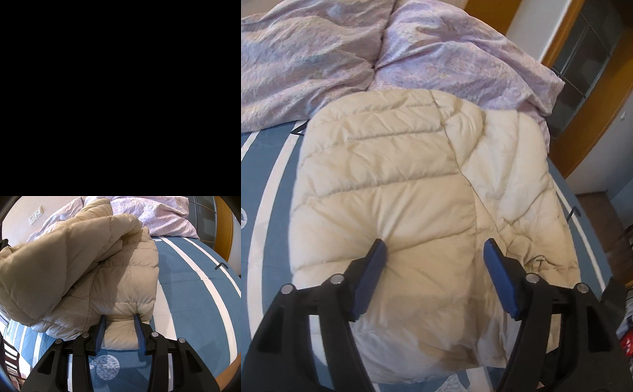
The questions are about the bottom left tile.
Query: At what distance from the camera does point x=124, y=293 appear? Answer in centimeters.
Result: 10.1 cm
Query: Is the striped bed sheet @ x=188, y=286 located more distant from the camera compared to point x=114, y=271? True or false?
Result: true
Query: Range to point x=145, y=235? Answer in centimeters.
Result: 12.2 cm
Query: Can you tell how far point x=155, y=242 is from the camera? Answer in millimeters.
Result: 302 mm
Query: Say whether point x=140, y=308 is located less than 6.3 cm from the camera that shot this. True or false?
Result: false
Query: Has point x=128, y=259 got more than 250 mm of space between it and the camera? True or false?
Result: false
